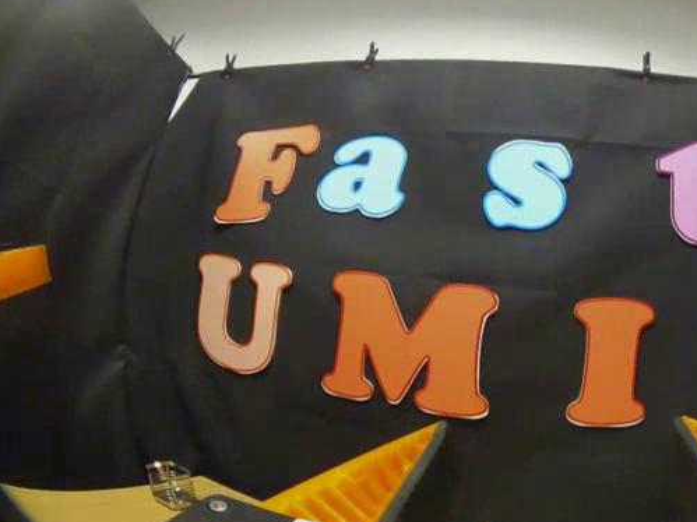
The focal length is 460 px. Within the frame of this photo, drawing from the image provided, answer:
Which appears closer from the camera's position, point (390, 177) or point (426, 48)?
point (390, 177)

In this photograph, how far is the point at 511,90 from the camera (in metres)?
0.812

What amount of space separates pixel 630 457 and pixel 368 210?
718 mm

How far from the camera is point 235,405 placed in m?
0.948

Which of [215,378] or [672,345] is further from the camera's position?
[215,378]

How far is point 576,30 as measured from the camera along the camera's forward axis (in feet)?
4.113

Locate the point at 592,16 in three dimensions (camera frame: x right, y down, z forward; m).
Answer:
(0.801, -1.050, 1.240)

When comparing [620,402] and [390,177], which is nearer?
[620,402]

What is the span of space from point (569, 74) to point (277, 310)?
0.821 m

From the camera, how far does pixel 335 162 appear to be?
0.934m

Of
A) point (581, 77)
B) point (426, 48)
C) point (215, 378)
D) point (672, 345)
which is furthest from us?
point (426, 48)

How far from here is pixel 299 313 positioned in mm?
897

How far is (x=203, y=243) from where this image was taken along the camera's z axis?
41.62 inches

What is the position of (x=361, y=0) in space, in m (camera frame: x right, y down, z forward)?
(-0.074, -1.220, 1.638)

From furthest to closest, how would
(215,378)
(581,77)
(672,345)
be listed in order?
(215,378) → (581,77) → (672,345)

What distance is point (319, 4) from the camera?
5.650 ft

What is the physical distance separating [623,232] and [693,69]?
1049mm

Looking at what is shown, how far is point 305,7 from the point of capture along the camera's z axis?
5.739 ft

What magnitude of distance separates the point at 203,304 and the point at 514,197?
73.8cm

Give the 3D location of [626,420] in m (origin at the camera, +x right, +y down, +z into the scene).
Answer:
(0.442, 0.331, 0.616)

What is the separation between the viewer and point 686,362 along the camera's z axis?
58.8 cm

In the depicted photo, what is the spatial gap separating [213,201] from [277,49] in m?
1.051

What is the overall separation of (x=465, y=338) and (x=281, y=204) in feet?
1.653
